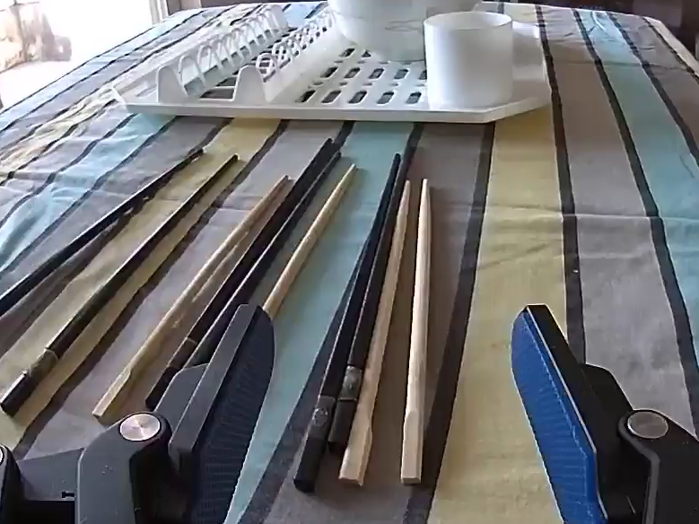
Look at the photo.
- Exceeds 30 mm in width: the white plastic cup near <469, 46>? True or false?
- True
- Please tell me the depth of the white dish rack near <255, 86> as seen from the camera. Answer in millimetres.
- 432 mm
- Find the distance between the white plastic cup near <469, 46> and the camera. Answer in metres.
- 0.384 m
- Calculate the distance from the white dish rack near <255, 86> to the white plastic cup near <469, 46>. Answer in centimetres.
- 17.3 cm
